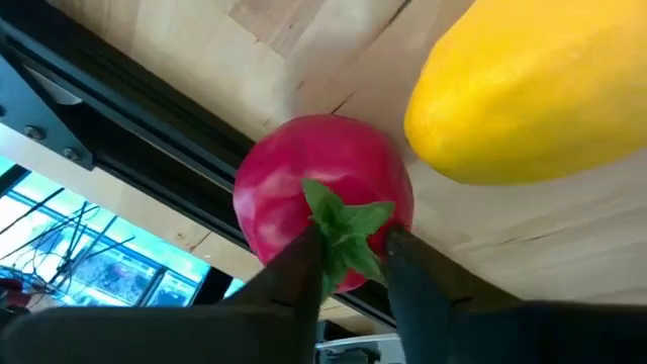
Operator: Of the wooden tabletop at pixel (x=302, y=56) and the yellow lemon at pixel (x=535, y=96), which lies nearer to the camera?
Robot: the yellow lemon
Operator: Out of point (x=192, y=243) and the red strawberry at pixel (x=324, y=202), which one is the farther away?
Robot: point (x=192, y=243)
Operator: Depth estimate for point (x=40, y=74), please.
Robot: 14.3 cm
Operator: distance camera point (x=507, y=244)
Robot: 17.4 cm
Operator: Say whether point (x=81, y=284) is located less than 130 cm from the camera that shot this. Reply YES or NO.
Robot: NO
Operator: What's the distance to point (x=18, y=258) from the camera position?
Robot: 223.0 cm
